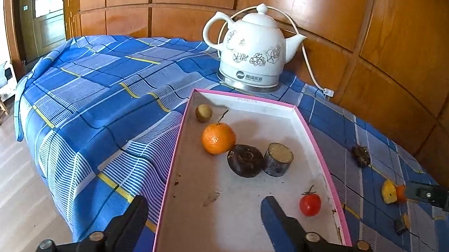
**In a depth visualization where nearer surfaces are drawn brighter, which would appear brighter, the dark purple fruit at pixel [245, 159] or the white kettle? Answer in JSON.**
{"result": "the dark purple fruit"}

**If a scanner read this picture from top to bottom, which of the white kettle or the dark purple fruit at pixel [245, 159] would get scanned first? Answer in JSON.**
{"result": "the white kettle"}

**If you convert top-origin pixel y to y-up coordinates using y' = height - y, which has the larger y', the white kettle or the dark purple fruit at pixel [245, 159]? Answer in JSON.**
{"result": "the white kettle"}

